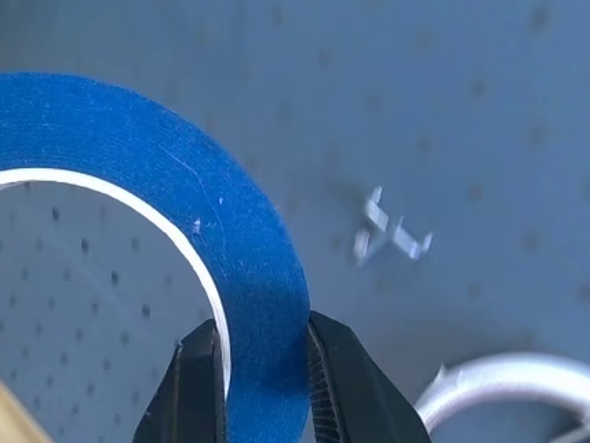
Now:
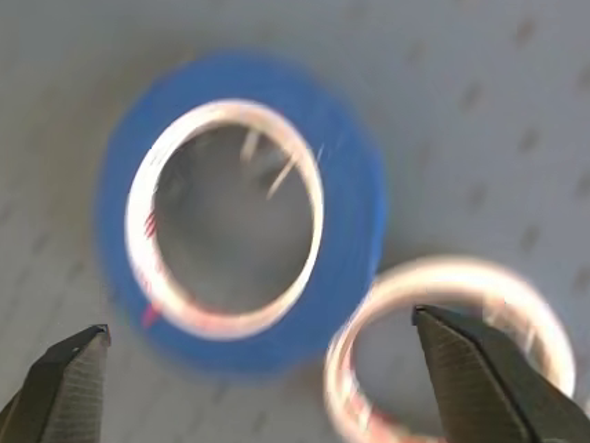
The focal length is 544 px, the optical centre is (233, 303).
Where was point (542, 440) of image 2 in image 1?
on the gripper
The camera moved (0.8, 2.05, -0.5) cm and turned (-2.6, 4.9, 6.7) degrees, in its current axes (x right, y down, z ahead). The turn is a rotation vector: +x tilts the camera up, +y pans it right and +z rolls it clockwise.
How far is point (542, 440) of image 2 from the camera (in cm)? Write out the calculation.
In image 1: it moves with the camera, so can't triangulate
Depth by eye ≈ 8.0 cm
